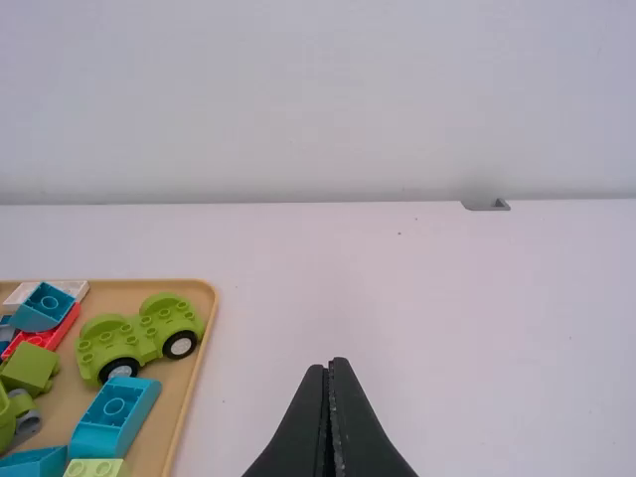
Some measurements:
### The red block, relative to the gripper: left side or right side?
Left

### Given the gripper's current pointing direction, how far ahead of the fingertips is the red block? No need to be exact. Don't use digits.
Seven inches

